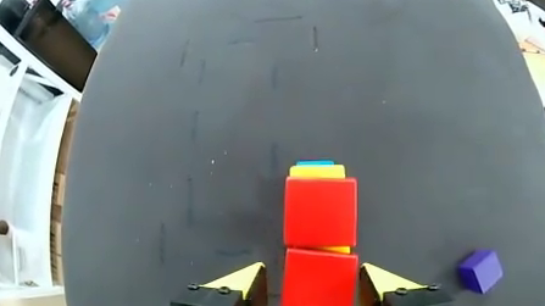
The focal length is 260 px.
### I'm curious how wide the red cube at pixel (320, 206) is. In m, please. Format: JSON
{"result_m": 0.031}

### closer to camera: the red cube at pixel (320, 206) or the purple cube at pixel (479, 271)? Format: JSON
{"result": "red cube"}

